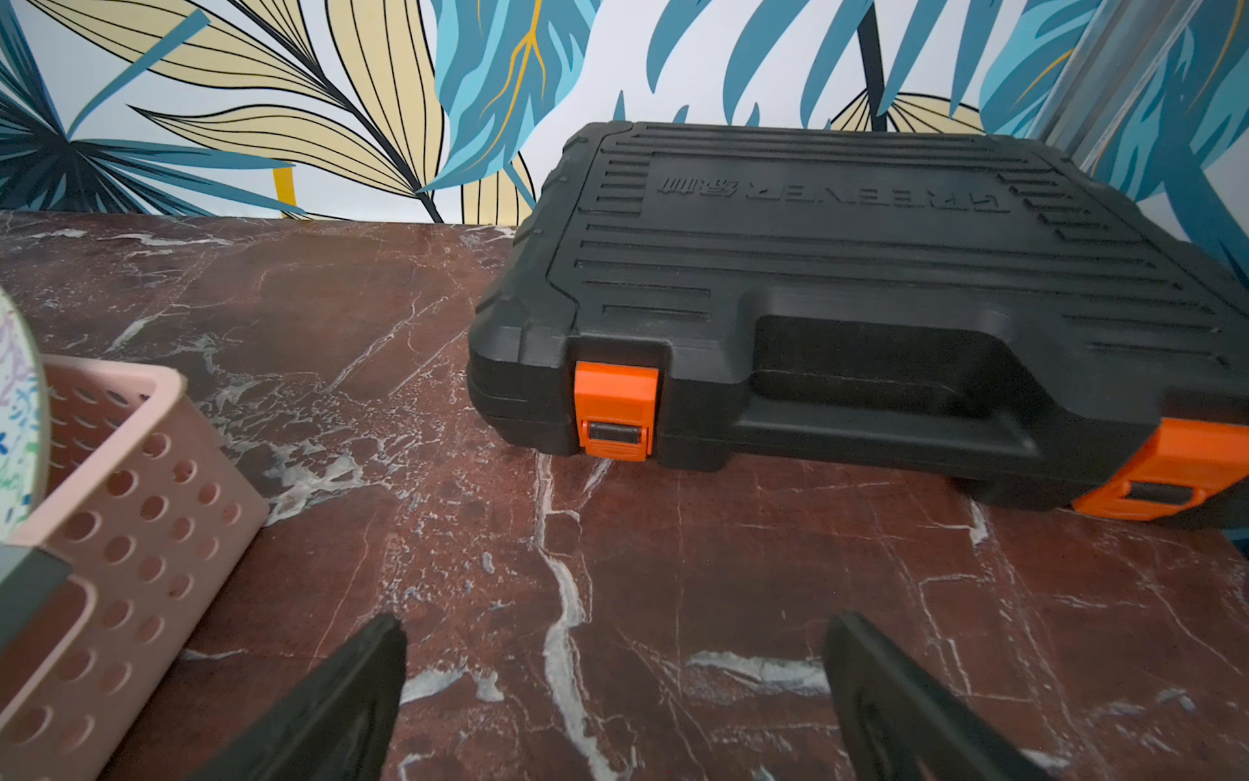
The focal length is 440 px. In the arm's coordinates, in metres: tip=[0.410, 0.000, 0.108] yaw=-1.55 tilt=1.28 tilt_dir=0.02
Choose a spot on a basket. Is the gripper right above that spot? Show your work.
Basket: at (149, 513)
Where the gripper would land: (617, 734)
Gap right in the picture ≈ -0.165 m
Gap up in the picture ≈ 0.047 m
Picture right, in the arm's axes = (cos(yaw), sin(yaw)) = (cos(-1.55), sin(-1.55)) = (0.021, -1.000)
Picture up, in the arm's axes = (-sin(yaw), cos(yaw)) = (1.000, 0.021)
Move = gap right × picture right + gap up × picture up = -0.165 × (0.021, -1.000) + 0.047 × (1.000, 0.021) = (0.044, 0.166) m
New position = tip + move = (0.410, 0.000) + (0.044, 0.166) = (0.454, 0.166) m
Length of the move = √(0.044² + 0.166²) = 0.172 m
Lined up (within 0.02 m)? 0.172 ≥ 0.02, so no
